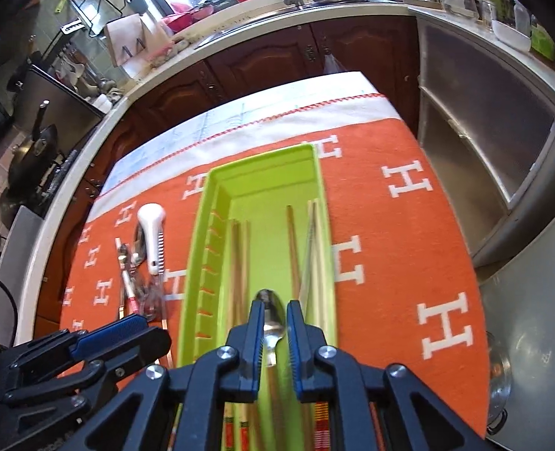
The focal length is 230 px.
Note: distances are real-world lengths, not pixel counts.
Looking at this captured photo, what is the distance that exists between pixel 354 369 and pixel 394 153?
243 millimetres

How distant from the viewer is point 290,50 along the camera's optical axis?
0.615m

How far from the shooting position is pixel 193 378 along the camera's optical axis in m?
0.059

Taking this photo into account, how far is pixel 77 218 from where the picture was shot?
469 millimetres

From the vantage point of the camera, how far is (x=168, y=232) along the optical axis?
0.287 metres

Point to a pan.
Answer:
(31, 152)

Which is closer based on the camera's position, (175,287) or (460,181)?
(175,287)

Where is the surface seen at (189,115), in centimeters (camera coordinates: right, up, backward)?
(-34.2, 44.5, -80.2)

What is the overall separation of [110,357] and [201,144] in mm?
365

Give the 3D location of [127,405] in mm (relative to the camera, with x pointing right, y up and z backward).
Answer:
(-47, -54, -44)

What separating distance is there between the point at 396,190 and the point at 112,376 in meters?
0.264

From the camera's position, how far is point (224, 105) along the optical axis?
447 millimetres

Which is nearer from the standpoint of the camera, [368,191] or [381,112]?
[368,191]

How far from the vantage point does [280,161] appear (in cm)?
23.1

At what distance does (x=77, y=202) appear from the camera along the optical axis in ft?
1.549

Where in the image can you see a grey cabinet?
(481, 137)

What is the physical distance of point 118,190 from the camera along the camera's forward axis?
42.5cm

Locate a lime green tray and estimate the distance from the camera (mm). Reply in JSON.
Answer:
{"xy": [262, 160], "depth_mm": 232}

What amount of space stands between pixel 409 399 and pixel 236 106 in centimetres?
49.1

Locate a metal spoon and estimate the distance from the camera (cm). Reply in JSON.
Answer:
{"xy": [271, 315], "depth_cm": 17.4}
